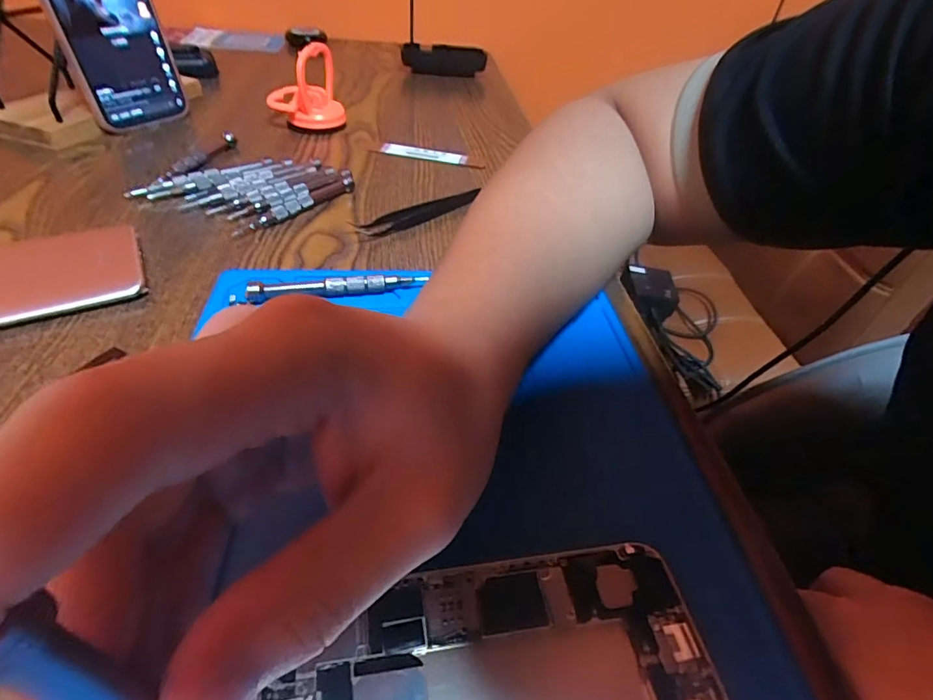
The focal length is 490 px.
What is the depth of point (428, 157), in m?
0.439
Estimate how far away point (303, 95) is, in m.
0.428
